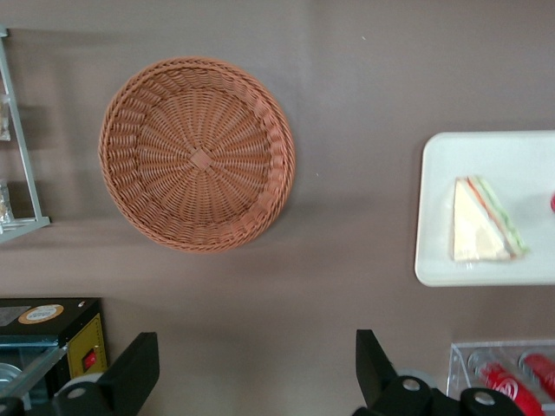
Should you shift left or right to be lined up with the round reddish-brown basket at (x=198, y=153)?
left

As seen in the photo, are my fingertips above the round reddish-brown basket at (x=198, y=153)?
no

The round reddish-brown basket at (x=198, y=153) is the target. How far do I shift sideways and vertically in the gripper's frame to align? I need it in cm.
left: 12.0 cm / up: 8.3 cm

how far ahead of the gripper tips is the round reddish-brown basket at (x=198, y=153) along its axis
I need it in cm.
40.7 cm

